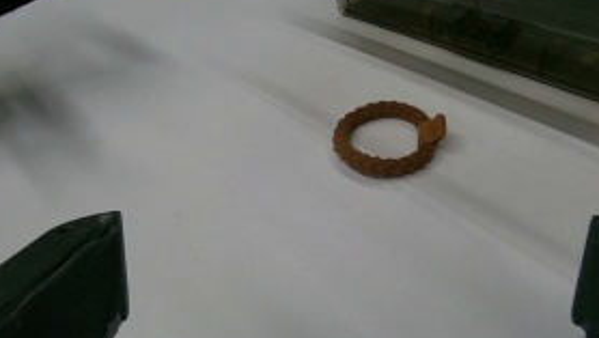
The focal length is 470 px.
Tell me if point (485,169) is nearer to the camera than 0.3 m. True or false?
true
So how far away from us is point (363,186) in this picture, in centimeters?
Point (363,186) has a depth from the camera of 22.8 cm.
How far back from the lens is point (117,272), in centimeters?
Point (117,272) has a depth from the camera of 7.2 cm.
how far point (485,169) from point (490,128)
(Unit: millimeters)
The direct distance between point (485,169) and point (490,128) works out to 29 mm.
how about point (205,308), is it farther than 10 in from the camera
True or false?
false
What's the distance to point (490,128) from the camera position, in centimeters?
Point (490,128) lies at roughly 23.6 cm from the camera.
